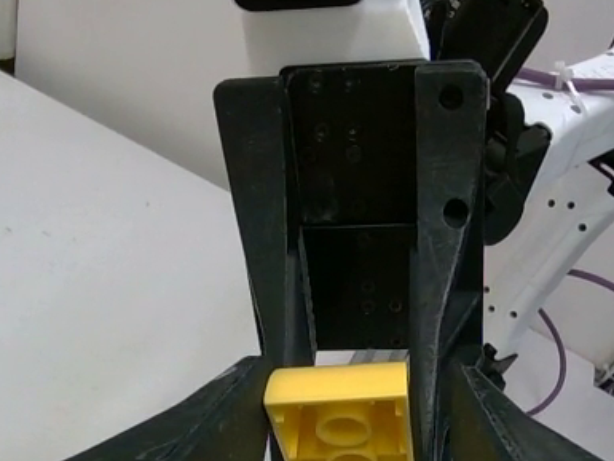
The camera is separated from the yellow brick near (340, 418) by 14.9 cm.
